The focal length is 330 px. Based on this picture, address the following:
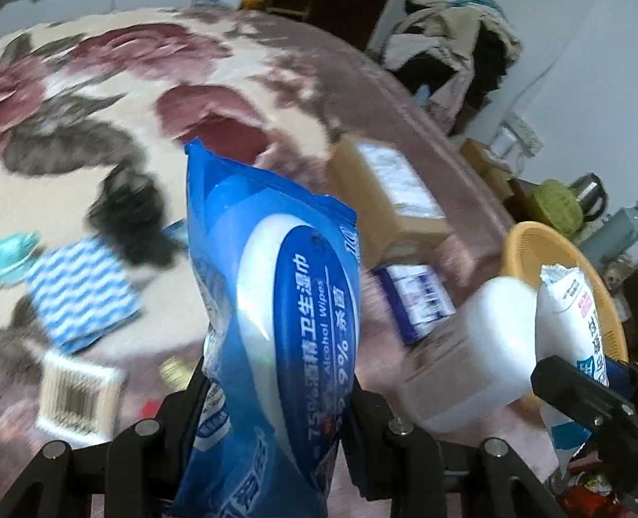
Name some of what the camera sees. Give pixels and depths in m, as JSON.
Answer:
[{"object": "cotton swab pack", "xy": [78, 397], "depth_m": 0.191}, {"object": "teal packet", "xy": [9, 259], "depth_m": 0.210}, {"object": "cardboard box", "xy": [386, 196], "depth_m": 0.359}, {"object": "black scrunchie", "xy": [132, 217], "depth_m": 0.259}, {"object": "small blue box", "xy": [418, 296], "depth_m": 0.359}, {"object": "blue striped cloth", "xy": [81, 296], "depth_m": 0.222}]

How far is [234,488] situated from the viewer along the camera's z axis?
0.201 feet

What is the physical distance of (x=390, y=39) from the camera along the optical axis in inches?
54.30

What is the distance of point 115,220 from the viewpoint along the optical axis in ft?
0.826

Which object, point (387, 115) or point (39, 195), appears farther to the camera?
point (387, 115)

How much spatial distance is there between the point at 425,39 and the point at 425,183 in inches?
51.68

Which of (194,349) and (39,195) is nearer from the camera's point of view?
(194,349)

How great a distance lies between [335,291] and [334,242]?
16 mm

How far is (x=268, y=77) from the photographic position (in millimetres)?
560

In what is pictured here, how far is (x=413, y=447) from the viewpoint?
68mm

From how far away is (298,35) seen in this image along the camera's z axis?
77.7 cm

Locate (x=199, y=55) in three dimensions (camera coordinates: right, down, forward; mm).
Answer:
(-242, -450, 579)

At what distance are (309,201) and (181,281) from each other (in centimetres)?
24.1

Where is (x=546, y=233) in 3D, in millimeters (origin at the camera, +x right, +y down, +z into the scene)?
(340, -45, 401)

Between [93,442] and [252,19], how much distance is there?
3.748 feet

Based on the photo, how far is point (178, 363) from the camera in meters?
0.241

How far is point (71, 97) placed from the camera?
399 millimetres

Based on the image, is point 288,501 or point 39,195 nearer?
point 288,501
